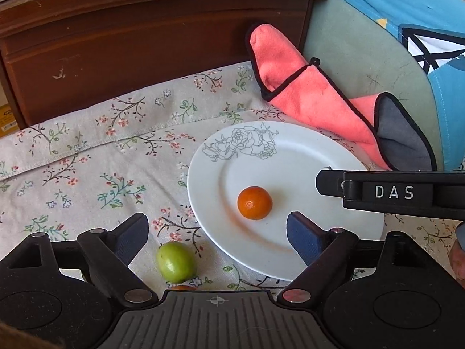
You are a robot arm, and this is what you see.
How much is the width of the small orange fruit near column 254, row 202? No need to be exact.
3 centimeters

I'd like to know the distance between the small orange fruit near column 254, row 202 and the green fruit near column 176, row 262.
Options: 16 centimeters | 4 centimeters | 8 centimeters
8 centimeters

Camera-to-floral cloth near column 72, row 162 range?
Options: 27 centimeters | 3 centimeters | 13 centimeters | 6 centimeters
27 centimeters

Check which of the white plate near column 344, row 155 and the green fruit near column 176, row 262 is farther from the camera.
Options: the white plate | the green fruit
the white plate

